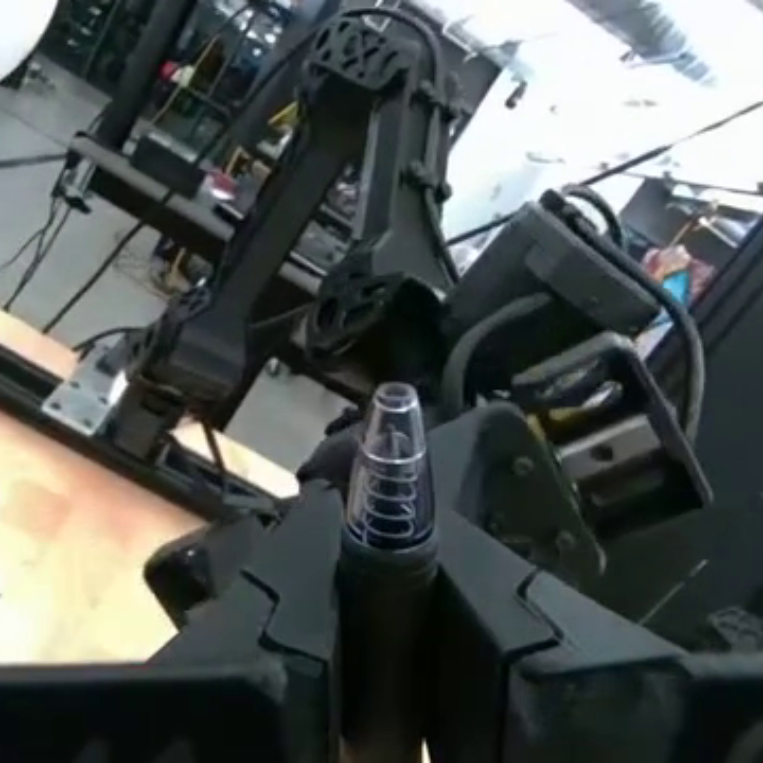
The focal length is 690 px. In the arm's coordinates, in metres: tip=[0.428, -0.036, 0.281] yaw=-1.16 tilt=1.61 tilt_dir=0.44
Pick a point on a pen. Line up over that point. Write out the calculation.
Pen: pixel (386, 458)
Going straight down, the gripper lands: below the image
Offset right in the image ~ -0.011 m
Offset up in the image ~ -0.028 m (as if seen from straight overhead; perspective puts the point's pixel above the landing spot)
Image right, in the arm's axes = (cos(yaw), sin(yaw)) = (cos(-1.16), sin(-1.16)) = (0.399, -0.917)
Image up, in the arm's axes = (-sin(yaw), cos(yaw)) = (0.917, 0.399)
Move = offset right * image right + offset up * image up = -0.011 * (0.399, -0.917) + (-0.028) * (0.917, 0.399) = (-0.030, -0.001) m
New position = tip + move = (0.428, -0.036) + (-0.030, -0.001) = (0.398, -0.037) m
Distance to move = sqrt((-0.030)**2 + (-0.001)**2) = 0.030 m
Lined up to begin with (within 0.02 m)? 0.030 >= 0.02, so no
